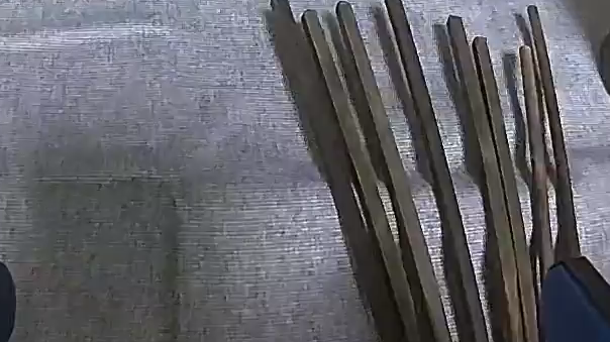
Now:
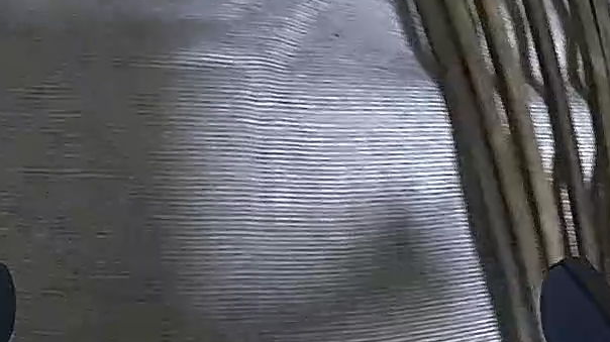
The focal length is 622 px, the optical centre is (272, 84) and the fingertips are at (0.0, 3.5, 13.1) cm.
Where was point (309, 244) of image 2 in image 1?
[220, 318]
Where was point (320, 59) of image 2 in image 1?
[228, 171]
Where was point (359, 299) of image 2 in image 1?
out of view
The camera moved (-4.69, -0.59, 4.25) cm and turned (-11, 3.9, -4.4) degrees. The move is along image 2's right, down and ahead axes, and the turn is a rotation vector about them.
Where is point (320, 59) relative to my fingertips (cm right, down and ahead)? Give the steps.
Same point in image 1: (228, 171)
Lens distortion: small
Corrected for the turn = (228, 171) rotated by (11, -3.9, 4.4) degrees = (184, 46)
Shift in x = 184 - 320 = -136 px
Pixels from centre = 184 - 272 = -88 px
Depth = (focal length * move right - pixels from centre * move ahead) / shift = (622 * (-4.69) - (-88) * 4.25) / (-136) = (-2917.18 - (-374)) / (-136) = -2543.18 / (-136) = 18.7 cm
Right of the camera = (x - centre x) * depth / focal length = (320 - 272) * 18.7 / 622 = 1.4 cm
Down from the camera = (y - centre y) * depth / focal length = (59 - 84) * 18.7 / 622 = -0.8 cm
Offset = (right, down, depth) - fingertips = (1.4, -0.8, 18.7) - (0.0, 3.5, 13.1) = (1.4, -4.3, 5.6) cm
Between the fingers? no
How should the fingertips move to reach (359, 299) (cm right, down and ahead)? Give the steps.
Same point in image 1: out of view, so can't triangulate
Depth by eye ≈ 16.0 cm
Right of the camera ≈ 2.3 cm
Down from the camera ≈ 5.8 cm
Offset = (right, down, depth) - fingertips = (2.3, 5.8, 16.0) - (0.0, 3.5, 13.1) = (2.3, 2.3, 2.9) cm
Between the fingers? no
